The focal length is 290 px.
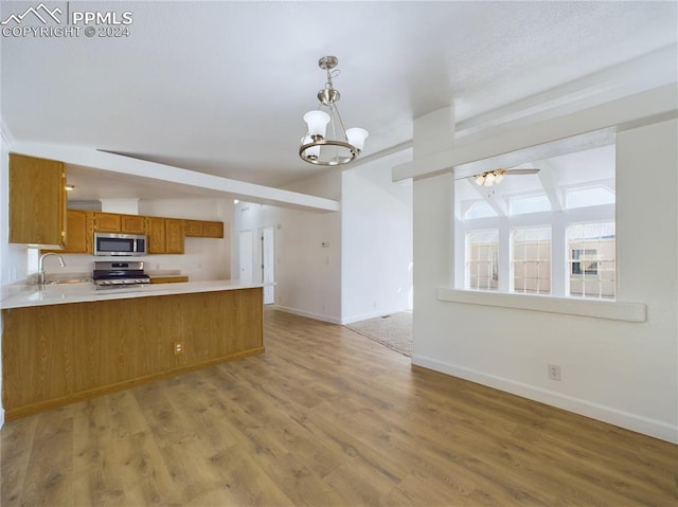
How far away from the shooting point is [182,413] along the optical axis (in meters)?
2.32

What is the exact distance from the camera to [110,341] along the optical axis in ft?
9.08

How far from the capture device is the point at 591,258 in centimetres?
541

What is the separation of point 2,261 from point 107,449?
74.5 inches

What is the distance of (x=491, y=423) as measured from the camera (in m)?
2.16

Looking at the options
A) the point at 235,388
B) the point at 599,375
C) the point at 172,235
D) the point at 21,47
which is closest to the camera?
the point at 21,47

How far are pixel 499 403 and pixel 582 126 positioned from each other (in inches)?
90.9

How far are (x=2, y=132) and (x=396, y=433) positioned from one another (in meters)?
4.23

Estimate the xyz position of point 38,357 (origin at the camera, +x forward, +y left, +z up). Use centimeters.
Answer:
(242, 254, -88)

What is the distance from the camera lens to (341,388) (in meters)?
2.74

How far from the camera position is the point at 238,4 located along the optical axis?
1644 mm

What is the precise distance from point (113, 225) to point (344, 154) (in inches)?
185

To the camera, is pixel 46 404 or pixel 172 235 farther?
pixel 172 235

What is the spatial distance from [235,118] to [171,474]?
3058mm

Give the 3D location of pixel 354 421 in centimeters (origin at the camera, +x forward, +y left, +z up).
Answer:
(220, -12, -130)

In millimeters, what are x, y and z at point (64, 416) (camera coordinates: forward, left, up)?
(2291, 2204, -1308)

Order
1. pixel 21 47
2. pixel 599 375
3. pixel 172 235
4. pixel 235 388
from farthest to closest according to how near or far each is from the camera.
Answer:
pixel 172 235
pixel 235 388
pixel 599 375
pixel 21 47

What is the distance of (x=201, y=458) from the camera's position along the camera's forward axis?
5.89 feet

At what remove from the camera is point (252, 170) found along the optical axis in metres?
5.14

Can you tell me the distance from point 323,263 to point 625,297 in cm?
420

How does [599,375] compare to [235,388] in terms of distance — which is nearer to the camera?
[599,375]

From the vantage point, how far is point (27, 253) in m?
3.72
